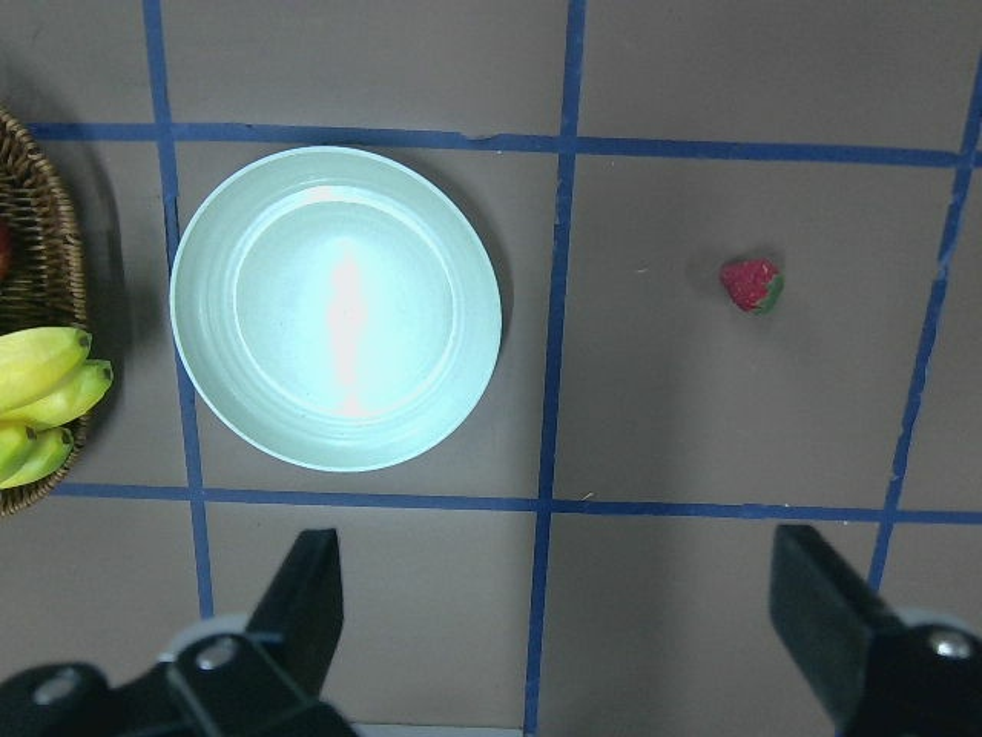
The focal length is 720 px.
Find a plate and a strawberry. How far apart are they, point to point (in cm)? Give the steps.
Plate: at (335, 303), depth ≈ 44.5 cm
Strawberry: at (755, 283), depth ≈ 42.2 cm
Difference in the image plane ≈ 25.3 cm
Depth difference = 44.5 − 42.2 = 2.3 cm
Distance = √(difference in the image plane² + depth difference²) = √(25.3² + 2.3²) = 25.4 cm
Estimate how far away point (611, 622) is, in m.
0.520
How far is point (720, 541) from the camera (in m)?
0.501
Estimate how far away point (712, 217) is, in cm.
43.7
